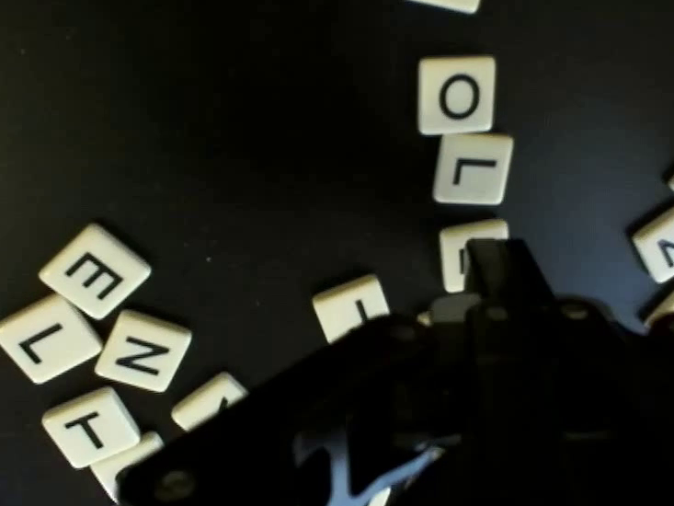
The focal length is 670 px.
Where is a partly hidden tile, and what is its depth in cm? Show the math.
Location: (46, 337)
Opposite edges: (11, 357), (85, 318)
Size in the image = sqrt((85 - 11)**2 + (357 - 318)**2) = 84 px
Physical size ~ 2.1 cm
Distance = focal length * physical size / size in the image = 670 * 2.1 / 84 = 16.8 cm
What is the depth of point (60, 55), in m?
0.15
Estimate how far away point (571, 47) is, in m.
0.18
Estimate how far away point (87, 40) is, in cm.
15.0
